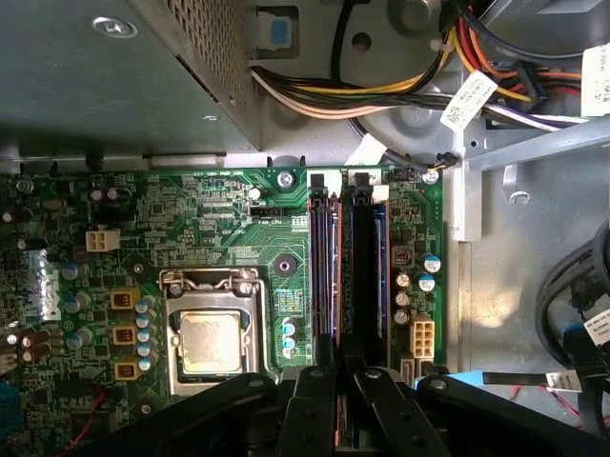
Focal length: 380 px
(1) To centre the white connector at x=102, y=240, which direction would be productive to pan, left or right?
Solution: Left.
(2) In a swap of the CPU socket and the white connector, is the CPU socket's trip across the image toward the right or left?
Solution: Left.
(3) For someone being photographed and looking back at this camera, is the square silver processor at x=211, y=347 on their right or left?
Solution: Right.
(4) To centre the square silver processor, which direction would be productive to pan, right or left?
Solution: Left.
